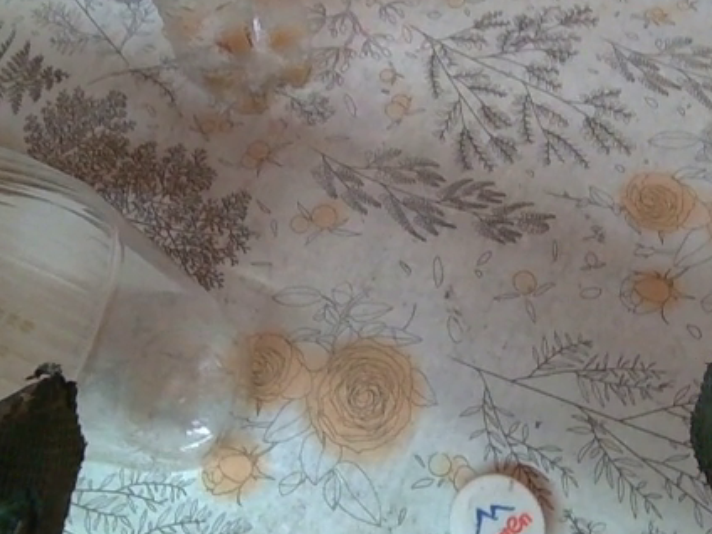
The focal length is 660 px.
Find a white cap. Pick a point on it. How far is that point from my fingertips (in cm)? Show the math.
Where the fingertips would meet: at (389, 408), depth ≈ 9.6 cm
White cap: at (497, 519), depth ≈ 21.4 cm
Ahead = object depth − fingertip depth = 21.4 − 9.6 = 11.8 cm
Right of the fingertips ≈ 3.8 cm
Down from the fingertips ≈ 7.7 cm
Total distance = √(ahead² + right² + down²) = √(11.8² + 3.8² + 7.7²) = 14.6 cm
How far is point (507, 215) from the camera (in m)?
0.275
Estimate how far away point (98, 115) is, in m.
0.326
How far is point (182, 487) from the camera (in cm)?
24.3
